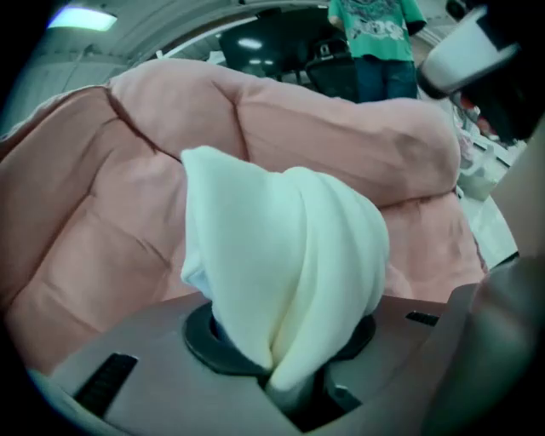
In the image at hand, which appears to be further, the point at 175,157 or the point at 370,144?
the point at 175,157

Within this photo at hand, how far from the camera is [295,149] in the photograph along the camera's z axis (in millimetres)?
145

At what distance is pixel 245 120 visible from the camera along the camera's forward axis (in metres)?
0.15

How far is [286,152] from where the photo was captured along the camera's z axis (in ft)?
0.49

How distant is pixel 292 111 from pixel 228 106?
0.297ft

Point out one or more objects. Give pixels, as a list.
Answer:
- green shirt (375, 30)
- cloth (281, 247)

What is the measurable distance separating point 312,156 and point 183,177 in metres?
0.16

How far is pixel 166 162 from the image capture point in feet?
0.42

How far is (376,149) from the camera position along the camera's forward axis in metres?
0.12

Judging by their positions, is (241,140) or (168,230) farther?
(241,140)

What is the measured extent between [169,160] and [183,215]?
0.08 m

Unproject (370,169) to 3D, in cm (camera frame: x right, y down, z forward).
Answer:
(11.3, -5.8, 12.8)

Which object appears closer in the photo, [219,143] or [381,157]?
[381,157]

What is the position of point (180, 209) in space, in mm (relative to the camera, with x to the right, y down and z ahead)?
(-103, -9, 122)

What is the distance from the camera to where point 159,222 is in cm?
10.5

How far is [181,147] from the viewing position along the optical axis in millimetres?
136

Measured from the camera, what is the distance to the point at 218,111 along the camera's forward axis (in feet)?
0.45

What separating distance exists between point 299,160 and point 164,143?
7.21 inches
